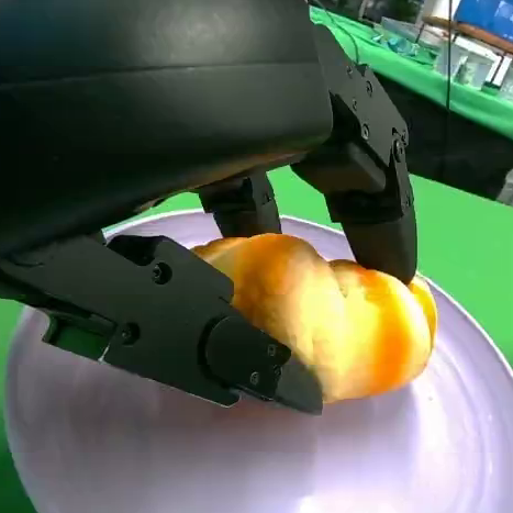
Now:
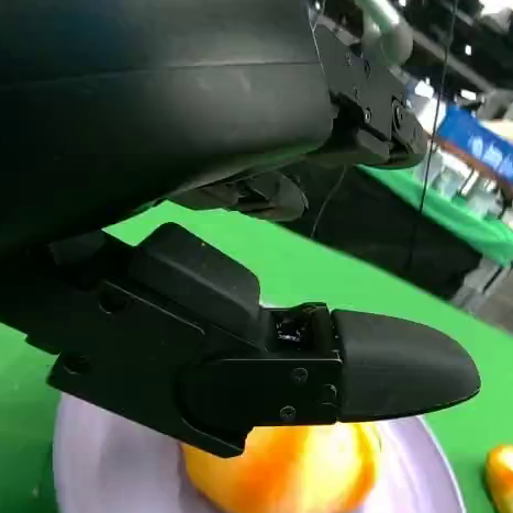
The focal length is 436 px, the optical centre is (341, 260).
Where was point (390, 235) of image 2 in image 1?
[419, 141]
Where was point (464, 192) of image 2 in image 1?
[495, 83]
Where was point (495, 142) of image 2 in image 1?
out of view
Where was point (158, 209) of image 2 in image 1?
hidden
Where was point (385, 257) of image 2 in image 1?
[417, 167]
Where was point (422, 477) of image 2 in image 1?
[474, 373]
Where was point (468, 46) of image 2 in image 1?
out of view
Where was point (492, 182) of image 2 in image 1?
out of view
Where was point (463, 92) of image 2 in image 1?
out of view
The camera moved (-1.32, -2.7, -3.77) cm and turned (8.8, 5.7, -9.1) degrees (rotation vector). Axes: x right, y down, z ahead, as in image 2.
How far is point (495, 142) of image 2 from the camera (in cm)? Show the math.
Same point in image 1: out of view, so can't triangulate
Estimated depth ≈ 94.3 cm
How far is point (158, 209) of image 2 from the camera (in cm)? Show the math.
Same point in image 1: hidden, so can't triangulate
Estimated depth ≈ 39.1 cm
